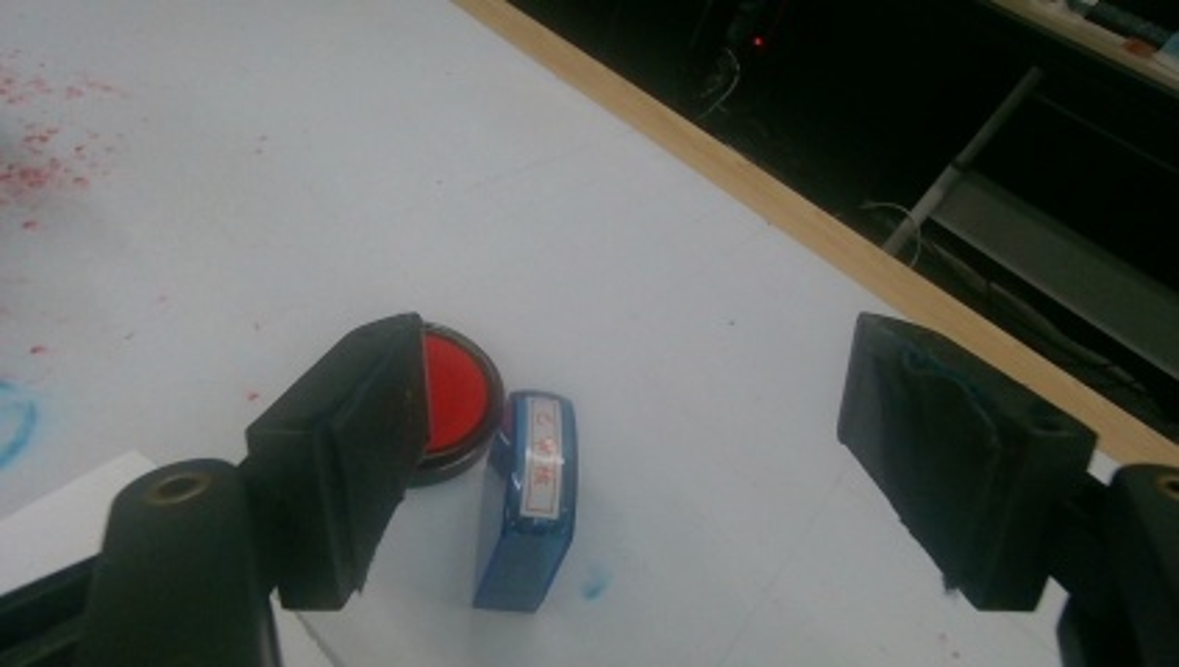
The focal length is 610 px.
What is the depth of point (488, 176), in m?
0.350
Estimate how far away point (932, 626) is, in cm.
22.9
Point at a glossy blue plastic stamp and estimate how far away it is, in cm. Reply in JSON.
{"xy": [529, 482], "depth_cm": 16.3}
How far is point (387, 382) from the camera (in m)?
0.082
